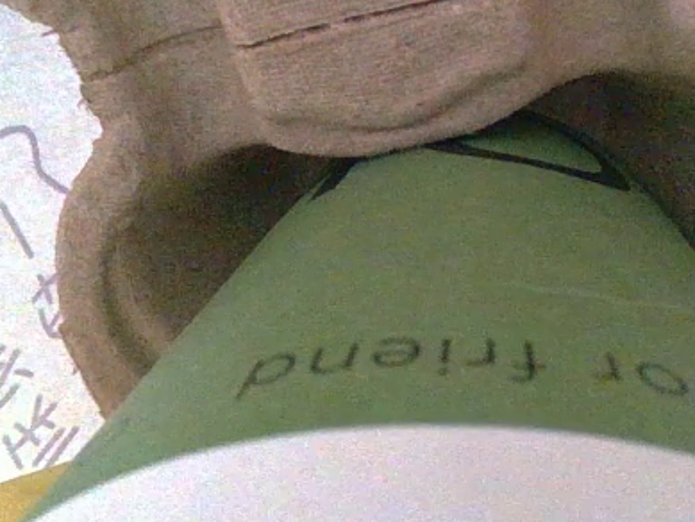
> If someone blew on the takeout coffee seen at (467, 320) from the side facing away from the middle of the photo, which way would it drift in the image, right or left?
left
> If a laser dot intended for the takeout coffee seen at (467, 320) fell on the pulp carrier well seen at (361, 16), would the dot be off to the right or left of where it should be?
left
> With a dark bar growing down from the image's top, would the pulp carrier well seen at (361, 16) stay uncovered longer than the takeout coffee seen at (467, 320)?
no
